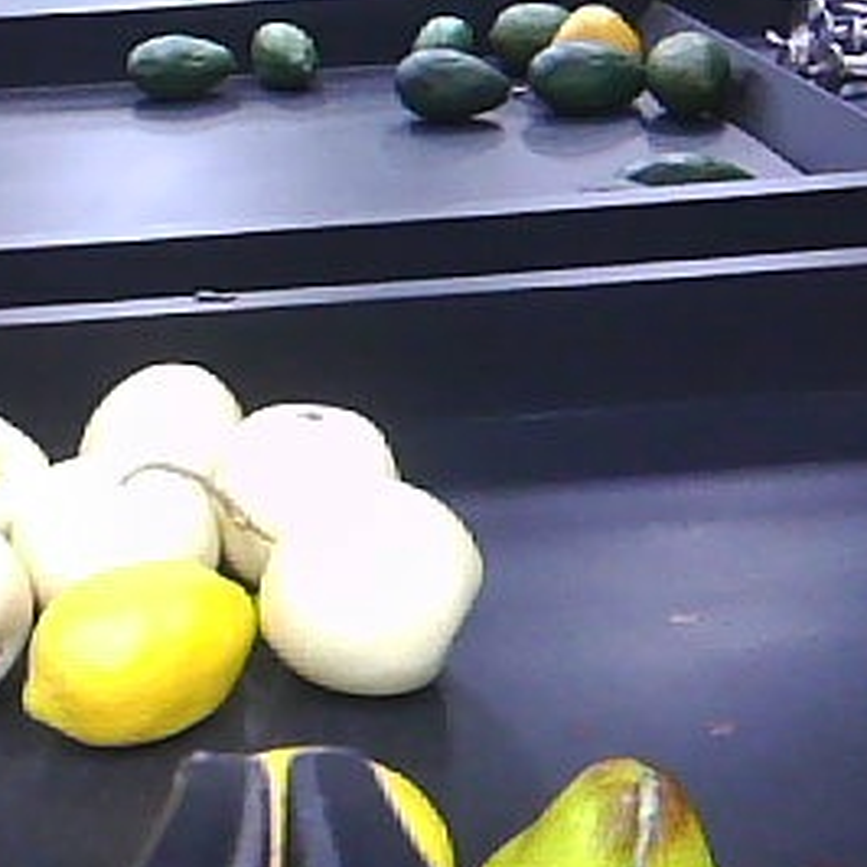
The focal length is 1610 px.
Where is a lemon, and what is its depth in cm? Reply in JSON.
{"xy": [145, 643], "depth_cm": 57.8}
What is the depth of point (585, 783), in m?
0.43
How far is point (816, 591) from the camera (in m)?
0.67
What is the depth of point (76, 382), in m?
0.83
